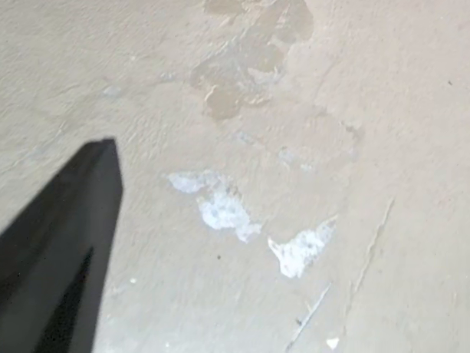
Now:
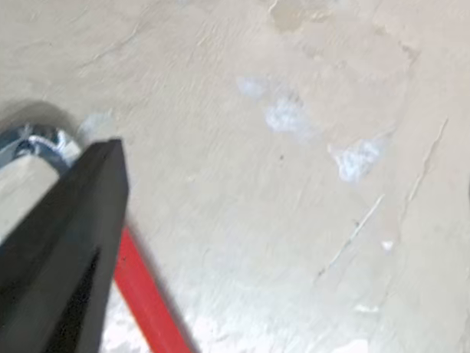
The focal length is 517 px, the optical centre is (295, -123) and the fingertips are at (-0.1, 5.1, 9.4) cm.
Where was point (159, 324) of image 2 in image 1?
out of view
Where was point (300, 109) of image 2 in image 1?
[239, 202]
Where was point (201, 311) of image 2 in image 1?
out of view
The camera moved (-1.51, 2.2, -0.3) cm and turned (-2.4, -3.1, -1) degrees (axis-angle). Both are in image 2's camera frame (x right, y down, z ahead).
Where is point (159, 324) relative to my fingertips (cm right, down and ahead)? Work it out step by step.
In image 1: out of view, so can't triangulate
Depth ≈ 17.7 cm
Right of the camera ≈ -4.6 cm
Down from the camera ≈ 14.3 cm
Offset = (right, down, depth) - fingertips = (-4.6, 14.3, 17.7) - (-0.1, 5.1, 9.4) = (-4.5, 9.2, 8.3) cm
Between the fingers? no
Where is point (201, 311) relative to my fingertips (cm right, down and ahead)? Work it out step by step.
In image 1: out of view, so can't triangulate
Depth ≈ 18.9 cm
Right of the camera ≈ -3.4 cm
Down from the camera ≈ 14.9 cm
Offset = (right, down, depth) - fingertips = (-3.4, 14.9, 18.9) - (-0.1, 5.1, 9.4) = (-3.3, 9.8, 9.5) cm
Between the fingers? no
